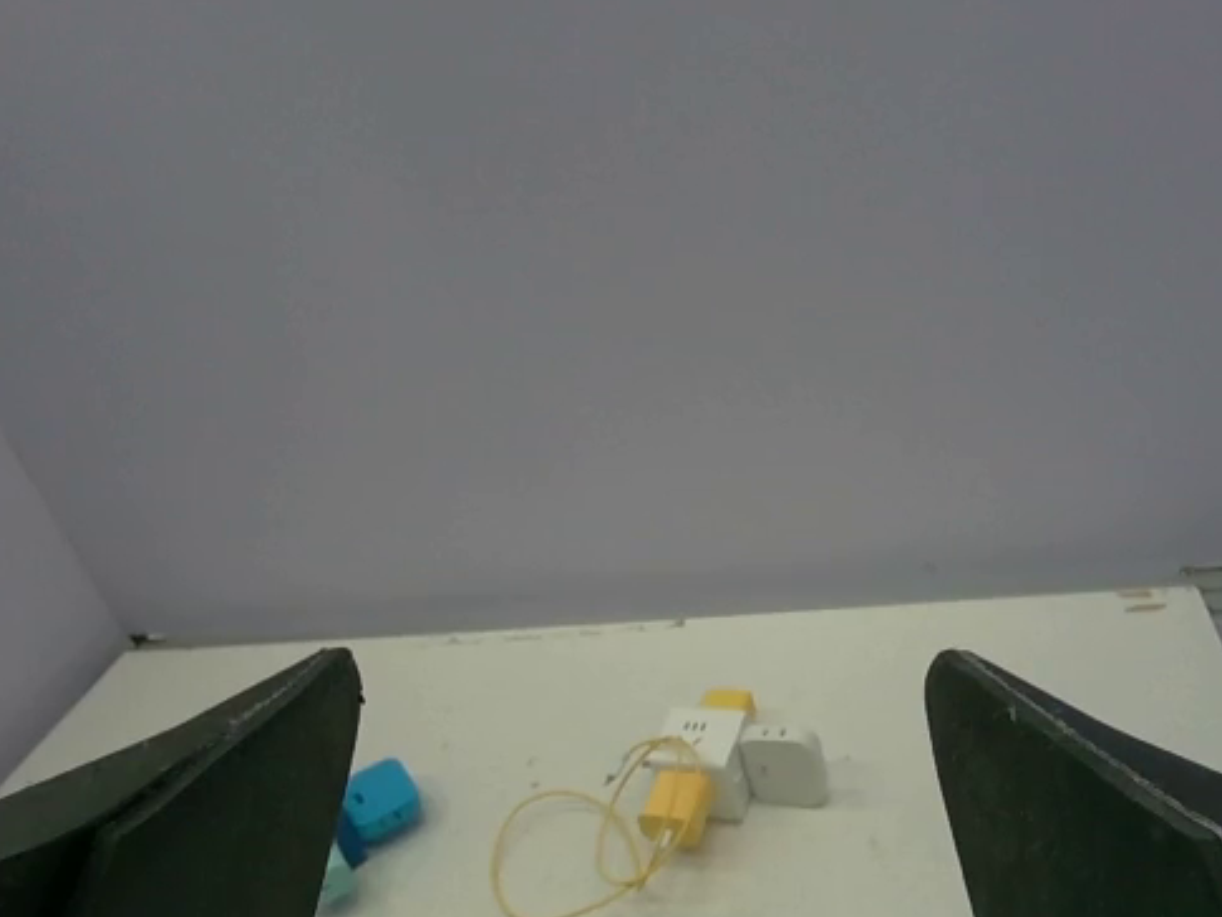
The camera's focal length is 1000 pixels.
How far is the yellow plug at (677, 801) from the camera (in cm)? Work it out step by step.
True span ≈ 4.5 cm
Edge pixels: (669, 829), (687, 768)
Apparent span = sqrt((687 - 669)^2 + (829 - 768)^2) = 64 px
Distance = focal length * true span / apparent span = 1000 * 4.5 / 64 = 70.3 cm
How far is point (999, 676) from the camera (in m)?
0.13
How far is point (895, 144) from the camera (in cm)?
71.3
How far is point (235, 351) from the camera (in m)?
0.92
